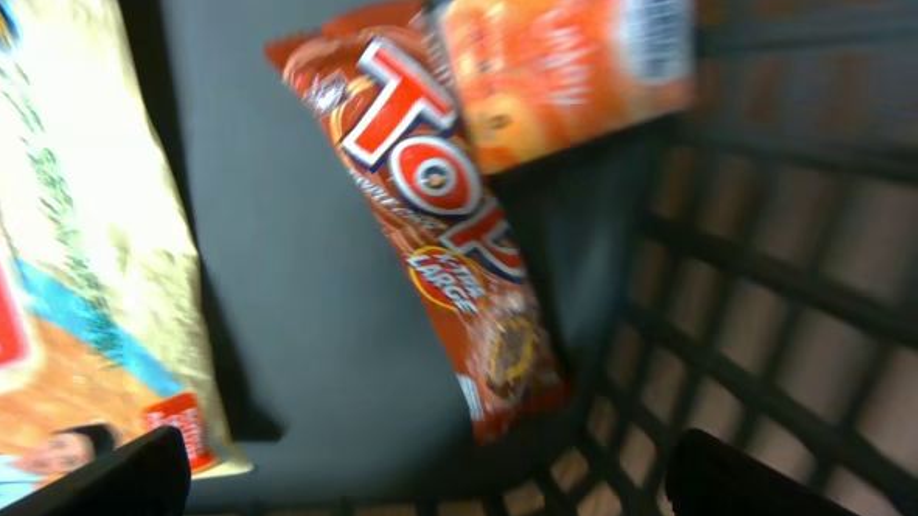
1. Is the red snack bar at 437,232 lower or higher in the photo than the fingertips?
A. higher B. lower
A. higher
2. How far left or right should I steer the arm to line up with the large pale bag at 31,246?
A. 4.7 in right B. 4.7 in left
B. 4.7 in left
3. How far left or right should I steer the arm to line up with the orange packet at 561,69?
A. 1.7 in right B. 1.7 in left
A. 1.7 in right
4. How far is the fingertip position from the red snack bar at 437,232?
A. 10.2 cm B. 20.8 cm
A. 10.2 cm
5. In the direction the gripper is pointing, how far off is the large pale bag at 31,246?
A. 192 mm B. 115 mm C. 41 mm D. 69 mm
D. 69 mm
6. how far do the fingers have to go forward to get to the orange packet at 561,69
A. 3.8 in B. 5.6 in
A. 3.8 in
